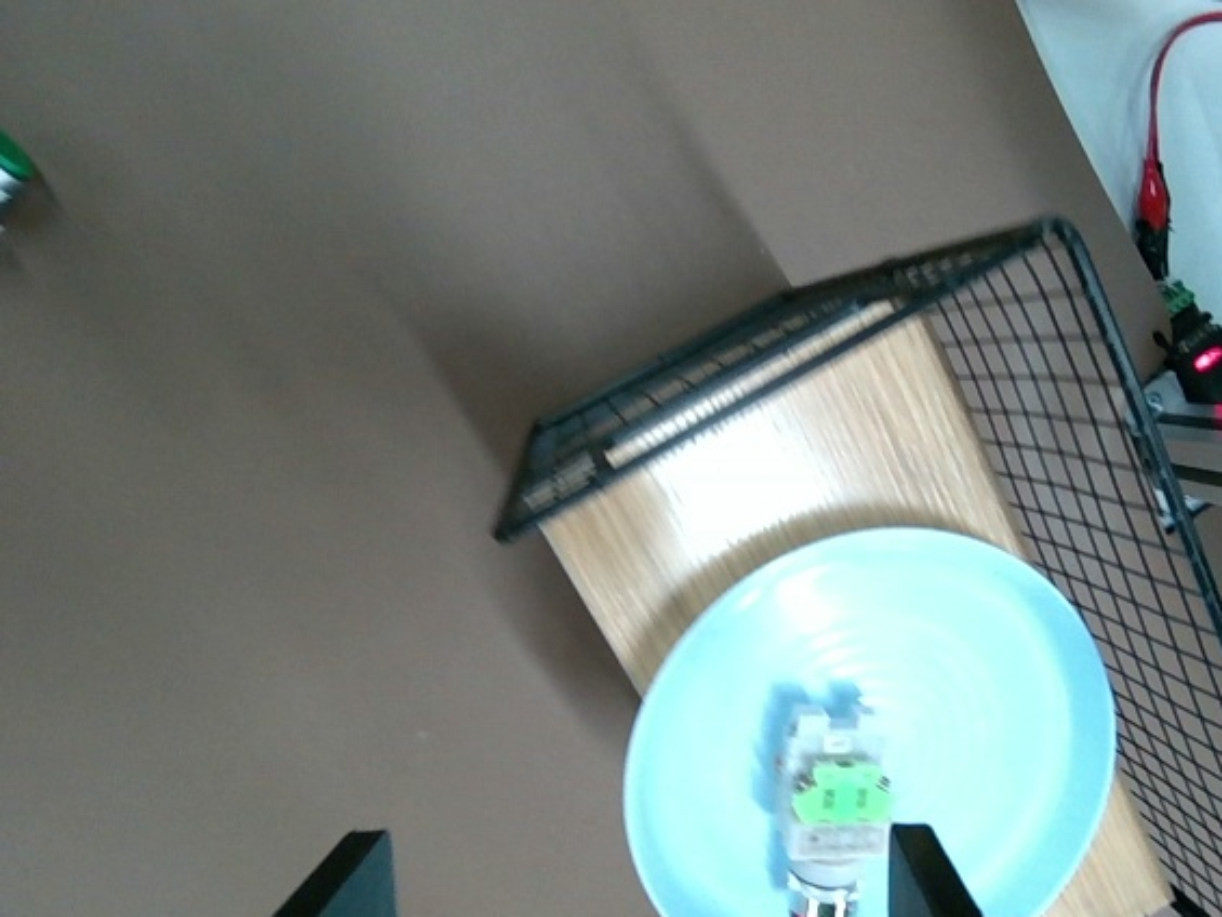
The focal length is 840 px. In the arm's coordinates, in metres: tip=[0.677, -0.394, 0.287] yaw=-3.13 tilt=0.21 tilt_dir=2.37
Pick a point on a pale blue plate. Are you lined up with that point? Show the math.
Pale blue plate: at (924, 626)
Going straight down, the gripper lands at: (610, 617)
Offset right in the picture ~ 0.116 m
Offset up in the picture ~ -0.011 m
Picture right, in the arm's axes = (cos(yaw), sin(yaw)) = (cos(-3.13), sin(-3.13)) = (-1.000, -0.012)
Picture up, in the arm's axes = (-sin(yaw), cos(yaw)) = (0.012, -1.000)
Move = offset right * picture right + offset up * picture up = 0.116 * (-1.000, -0.012) + (-0.011) * (0.012, -1.000) = (-0.116, 0.010) m
Target = tip + move = (0.677, -0.394) + (-0.116, 0.010) = (0.561, -0.384) m
Distance to move = sqrt((-0.116)**2 + 0.010**2) = 0.116 m
Lined up (within 0.02 m)? 0.116 >= 0.02, so no
